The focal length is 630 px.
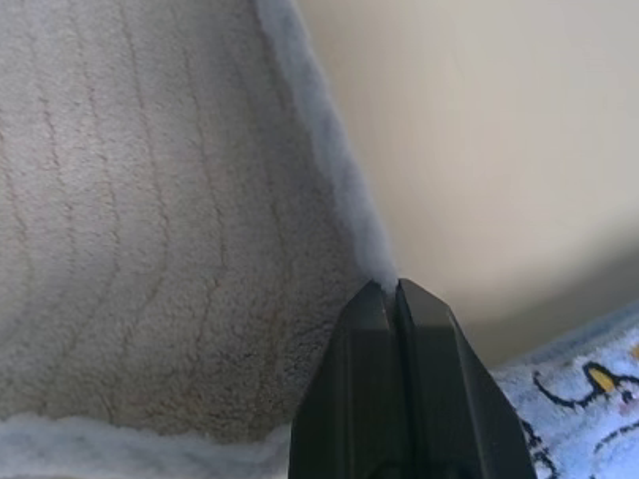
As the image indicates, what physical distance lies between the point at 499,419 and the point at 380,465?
2.0 centimetres

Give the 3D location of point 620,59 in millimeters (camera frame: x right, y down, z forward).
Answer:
(94, -56, 193)

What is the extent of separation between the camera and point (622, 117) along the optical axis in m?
0.191

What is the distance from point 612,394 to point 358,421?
0.084m

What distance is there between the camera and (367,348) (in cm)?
9.9

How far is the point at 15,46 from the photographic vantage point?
16.1 centimetres

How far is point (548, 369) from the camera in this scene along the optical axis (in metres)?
0.140

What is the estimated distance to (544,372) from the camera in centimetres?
13.9

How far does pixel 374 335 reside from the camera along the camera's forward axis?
10.2 cm

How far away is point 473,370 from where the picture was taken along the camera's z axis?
0.314ft

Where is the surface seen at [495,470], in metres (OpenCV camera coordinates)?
(0.023, 0.029, 0.077)

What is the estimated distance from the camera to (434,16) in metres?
0.188

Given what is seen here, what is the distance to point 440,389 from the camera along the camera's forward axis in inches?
3.55

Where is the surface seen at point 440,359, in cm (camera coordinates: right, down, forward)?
(1.9, 1.9, 9.6)
